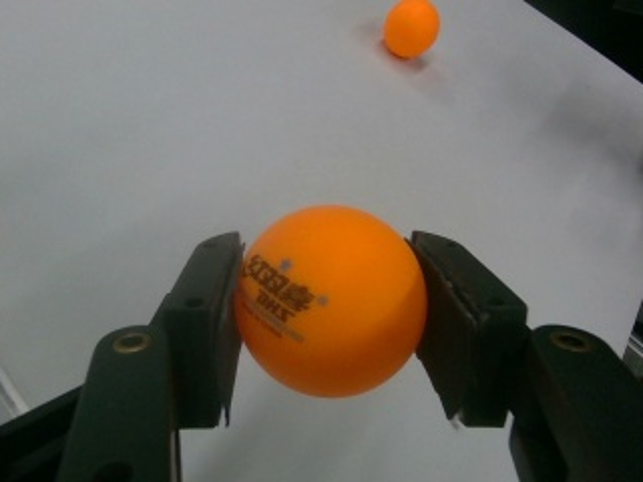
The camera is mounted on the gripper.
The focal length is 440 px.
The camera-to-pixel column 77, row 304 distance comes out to 15.6 cm.
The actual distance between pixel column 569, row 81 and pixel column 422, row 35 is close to 19.2 cm.
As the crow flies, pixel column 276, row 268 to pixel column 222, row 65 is 22.3 cm.
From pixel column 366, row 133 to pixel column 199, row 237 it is 13.4 cm.
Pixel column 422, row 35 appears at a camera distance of 31.4 cm.
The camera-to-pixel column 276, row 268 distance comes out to 7.3 cm.
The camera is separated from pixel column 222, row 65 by 25.9 cm.
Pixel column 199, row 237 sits 19.2 cm from the camera.
